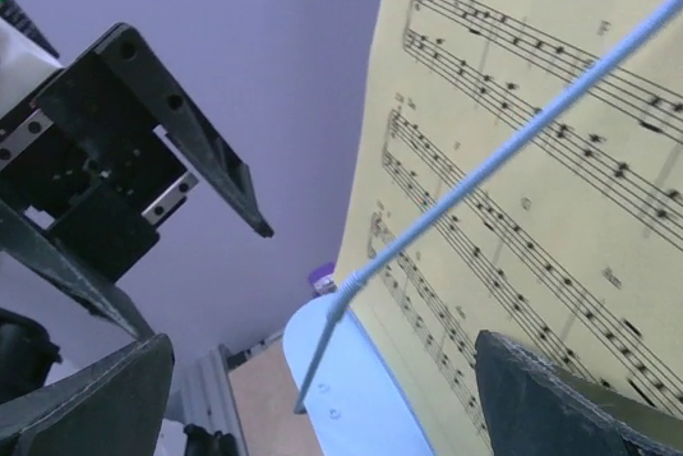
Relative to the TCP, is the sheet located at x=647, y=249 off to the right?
Yes

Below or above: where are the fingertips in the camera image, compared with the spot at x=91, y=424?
Above

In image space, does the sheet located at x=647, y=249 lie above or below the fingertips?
Above

